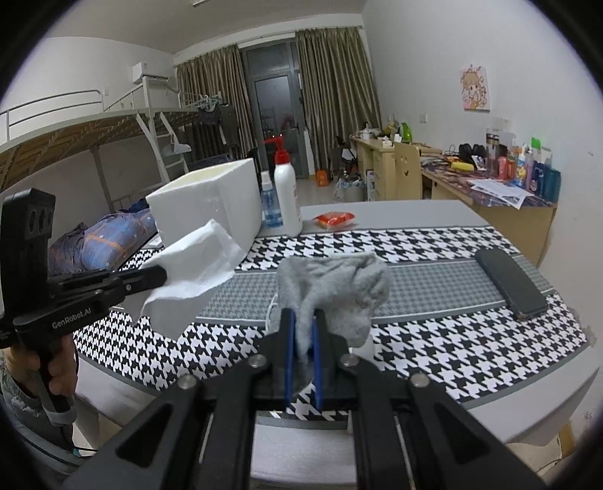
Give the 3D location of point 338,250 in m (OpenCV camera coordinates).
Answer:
(0.063, -0.011, 0.403)

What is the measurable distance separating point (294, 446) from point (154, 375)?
18.9 centimetres

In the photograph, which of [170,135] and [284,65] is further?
[284,65]

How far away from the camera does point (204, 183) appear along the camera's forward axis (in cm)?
32.5

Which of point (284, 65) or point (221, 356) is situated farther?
point (284, 65)

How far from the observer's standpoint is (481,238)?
36.7 cm

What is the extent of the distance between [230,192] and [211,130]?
152.71 inches

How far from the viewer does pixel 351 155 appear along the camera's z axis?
2.908 meters

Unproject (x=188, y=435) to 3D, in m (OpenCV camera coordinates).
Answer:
(-0.033, 0.051, 0.045)

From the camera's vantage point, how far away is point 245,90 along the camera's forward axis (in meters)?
2.997

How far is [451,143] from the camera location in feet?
4.458

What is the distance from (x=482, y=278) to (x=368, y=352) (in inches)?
9.11

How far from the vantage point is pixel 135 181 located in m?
2.345

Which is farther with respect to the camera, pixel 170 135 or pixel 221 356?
pixel 170 135

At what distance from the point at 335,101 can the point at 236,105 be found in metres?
1.607

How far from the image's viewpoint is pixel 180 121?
8.713ft

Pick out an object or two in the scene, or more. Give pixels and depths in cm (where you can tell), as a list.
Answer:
- air conditioner (151,74)
- grey sock (335,287): 12.7 cm
- metal loft bed (94,124)

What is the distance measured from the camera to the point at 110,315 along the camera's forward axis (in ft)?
1.033
